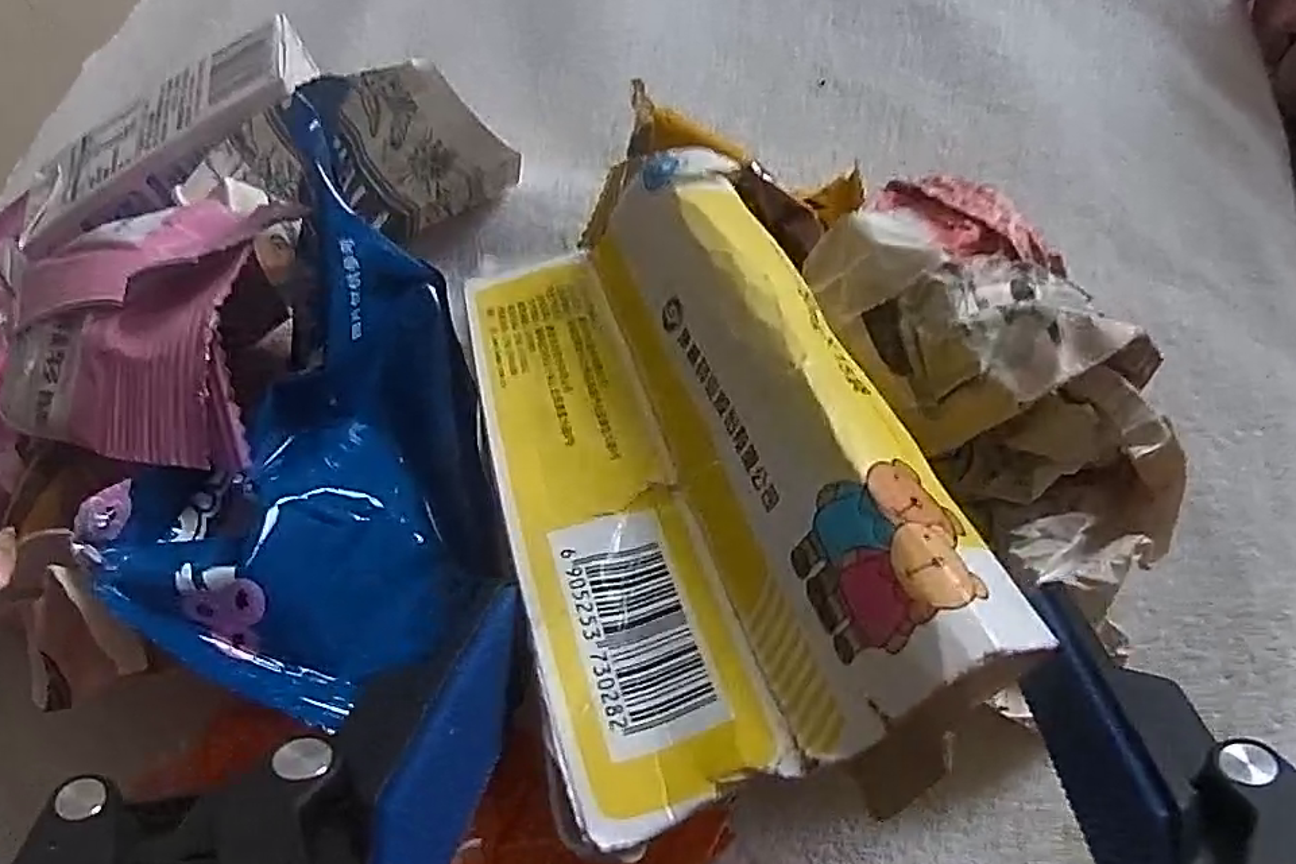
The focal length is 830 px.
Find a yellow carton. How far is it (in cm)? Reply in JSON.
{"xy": [751, 572], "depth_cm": 10.9}
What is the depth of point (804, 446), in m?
0.110
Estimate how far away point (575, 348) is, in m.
0.147
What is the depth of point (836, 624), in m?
0.098
